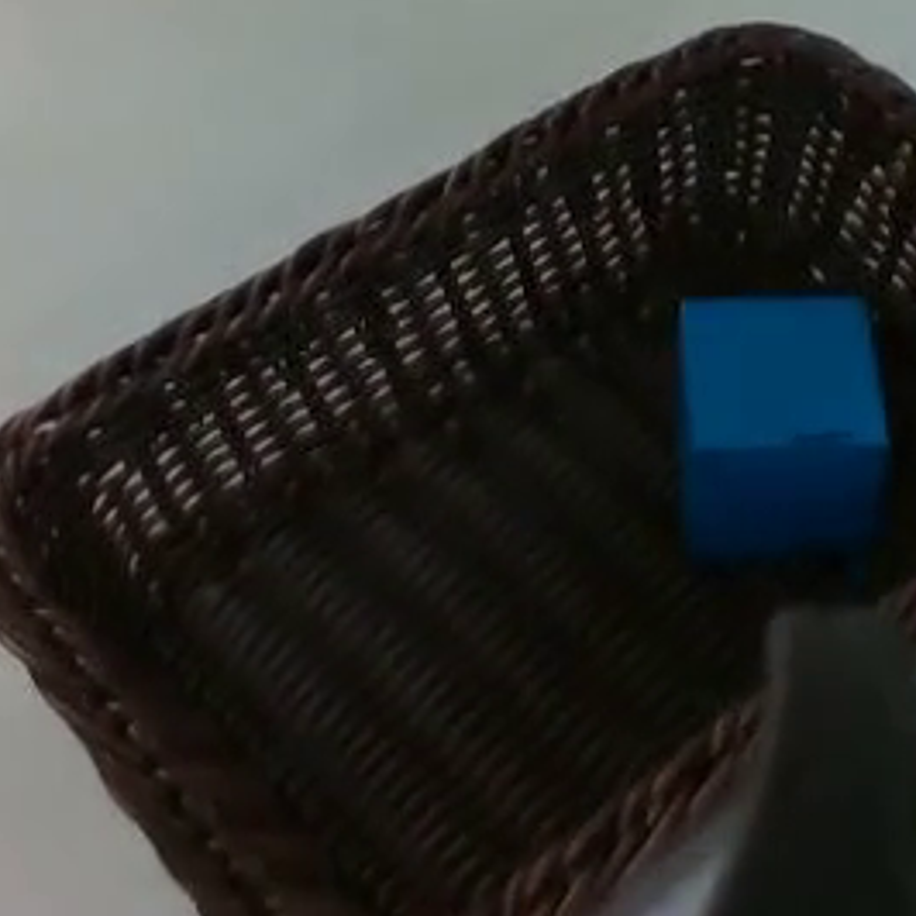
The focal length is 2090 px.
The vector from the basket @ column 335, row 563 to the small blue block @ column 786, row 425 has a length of 13.2 centimetres.
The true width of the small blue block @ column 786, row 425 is 5.2 centimetres.
